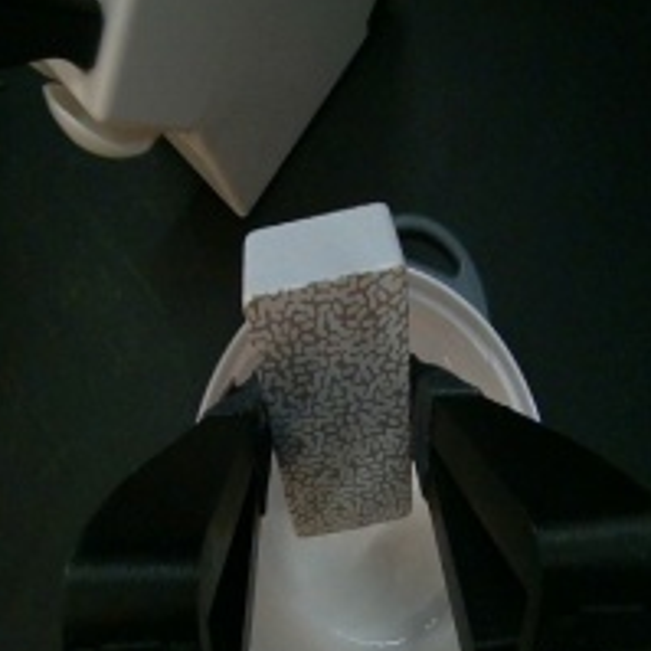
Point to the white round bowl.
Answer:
(384, 613)
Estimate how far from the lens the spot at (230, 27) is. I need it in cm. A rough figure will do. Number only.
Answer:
16
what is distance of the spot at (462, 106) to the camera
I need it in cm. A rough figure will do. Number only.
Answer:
22
